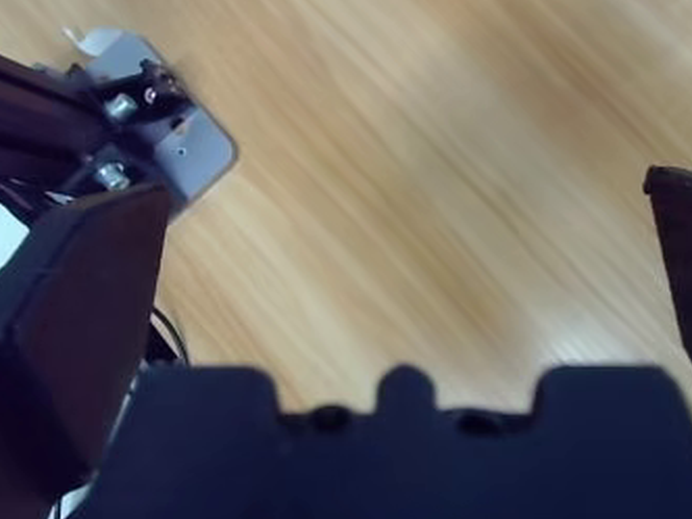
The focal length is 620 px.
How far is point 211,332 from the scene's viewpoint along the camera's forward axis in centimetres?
38.1

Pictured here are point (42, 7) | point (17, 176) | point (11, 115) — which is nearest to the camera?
point (11, 115)

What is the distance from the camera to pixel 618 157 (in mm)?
325

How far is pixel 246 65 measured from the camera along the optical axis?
38.1cm

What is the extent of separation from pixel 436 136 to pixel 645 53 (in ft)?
0.406

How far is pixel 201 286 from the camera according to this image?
0.383m

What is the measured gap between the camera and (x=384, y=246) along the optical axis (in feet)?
1.167

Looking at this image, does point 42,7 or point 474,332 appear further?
point 42,7

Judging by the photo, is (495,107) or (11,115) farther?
(495,107)

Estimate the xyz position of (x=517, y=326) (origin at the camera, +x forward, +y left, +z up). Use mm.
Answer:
(336, -94, -37)

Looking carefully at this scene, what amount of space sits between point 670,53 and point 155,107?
292 mm

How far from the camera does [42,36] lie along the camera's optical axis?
0.418 m

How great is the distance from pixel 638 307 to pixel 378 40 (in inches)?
8.33

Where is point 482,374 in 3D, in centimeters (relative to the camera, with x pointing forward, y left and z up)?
(34.0, -7.5, -6.3)

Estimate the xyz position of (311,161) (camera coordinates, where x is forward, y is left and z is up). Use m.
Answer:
(0.368, 0.020, 0.058)

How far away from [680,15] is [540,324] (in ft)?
0.613

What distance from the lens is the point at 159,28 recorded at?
39.6 centimetres

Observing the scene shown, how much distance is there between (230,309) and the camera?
1.240 feet

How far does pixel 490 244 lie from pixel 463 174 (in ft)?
0.142

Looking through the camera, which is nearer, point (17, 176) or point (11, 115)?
point (11, 115)

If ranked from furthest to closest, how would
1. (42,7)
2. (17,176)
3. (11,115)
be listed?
(42,7)
(17,176)
(11,115)

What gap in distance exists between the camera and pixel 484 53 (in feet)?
1.130

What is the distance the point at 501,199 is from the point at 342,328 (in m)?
0.117
